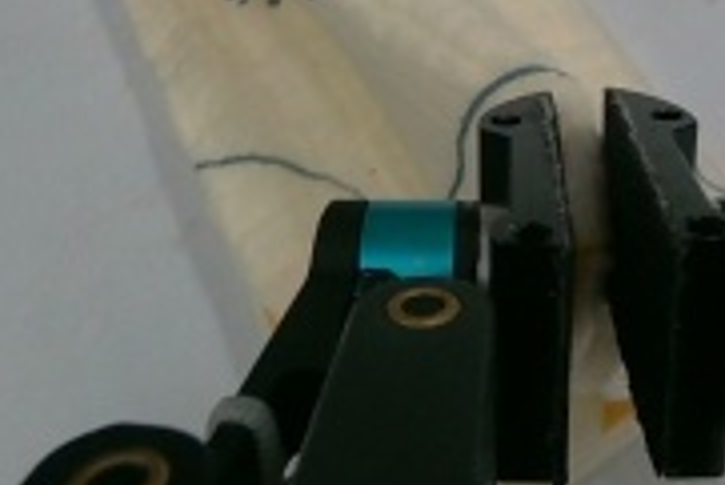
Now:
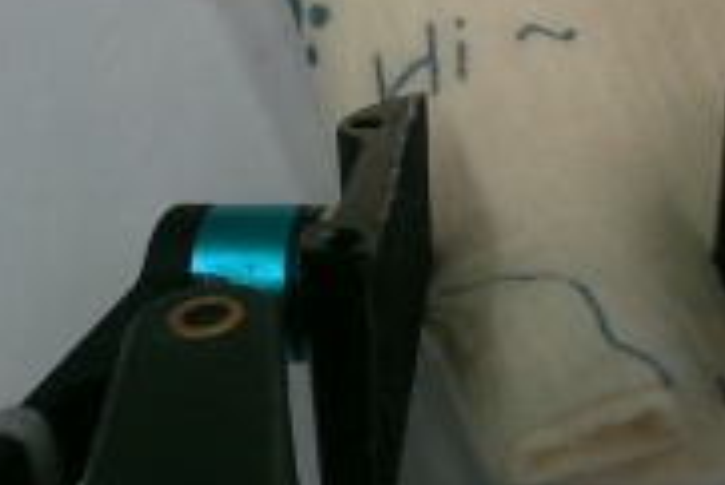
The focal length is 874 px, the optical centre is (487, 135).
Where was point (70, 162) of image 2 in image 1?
[47, 352]
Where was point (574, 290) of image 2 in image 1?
hidden
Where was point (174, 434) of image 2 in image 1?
on the gripper
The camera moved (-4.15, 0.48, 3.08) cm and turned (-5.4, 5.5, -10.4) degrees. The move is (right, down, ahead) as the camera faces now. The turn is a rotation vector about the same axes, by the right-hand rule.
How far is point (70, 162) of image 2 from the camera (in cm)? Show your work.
In image 1: (47, 352)
Lens distortion: small
Corrected for the turn = (47, 352) rotated by (5.4, -5.5, 10.4) degrees = (-82, 183)
Disparity in x = -82 − 70 = -152 px
Pixels from centre = -82 − 487 = -569 px
Depth = (focal length × move right − pixels from centre × move ahead) / disparity = (874 × (-4.15) − (-569) × 3.08) / (-152) = (-3627.1 − (-1752.52)) / (-152) = -1874.58 / (-152) = 12.3 cm
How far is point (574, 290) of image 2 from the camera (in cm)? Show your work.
In image 1: hidden, so can't triangulate
Depth ≈ 9.1 cm
